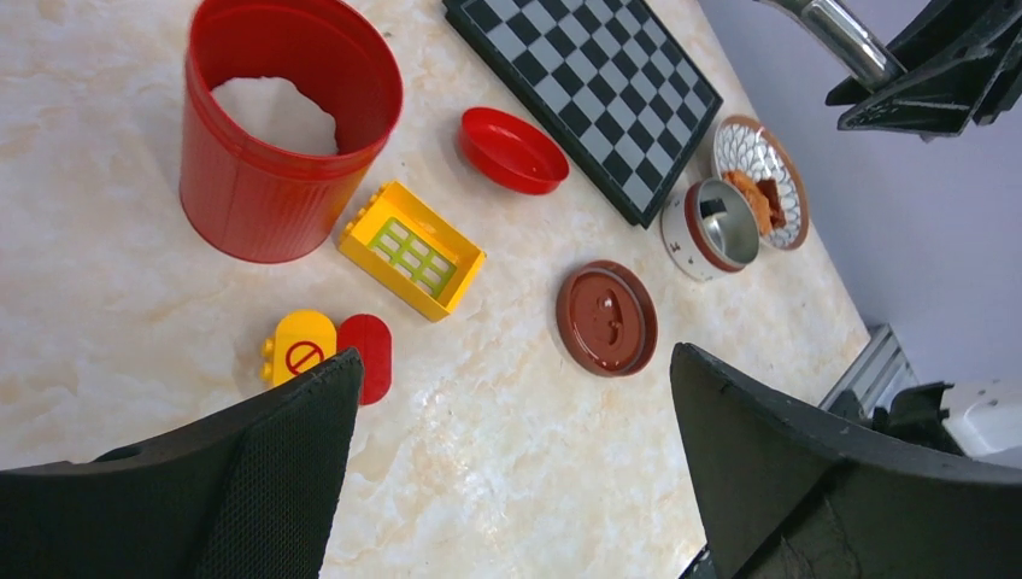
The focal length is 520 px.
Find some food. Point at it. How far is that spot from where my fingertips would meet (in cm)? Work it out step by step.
Where the fingertips would meet: at (519, 357), depth ≈ 14.9 cm
Food: at (735, 177), depth ≈ 68.4 cm
Ahead = object depth - fingertip depth = 68.4 - 14.9 = 53.5 cm
Right of the fingertips ≈ 28.5 cm
Down from the fingertips ≈ -16.6 cm
Total distance = √(ahead² + right² + down²) = √(53.5² + 28.5² + (-16.6)²) = 62.8 cm
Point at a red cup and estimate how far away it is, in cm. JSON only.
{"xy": [264, 193], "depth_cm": 27.6}
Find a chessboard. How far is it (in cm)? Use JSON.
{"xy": [587, 57], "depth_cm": 60.8}
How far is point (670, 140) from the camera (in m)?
0.648
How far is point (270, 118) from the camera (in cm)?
33.5
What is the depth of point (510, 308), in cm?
47.2
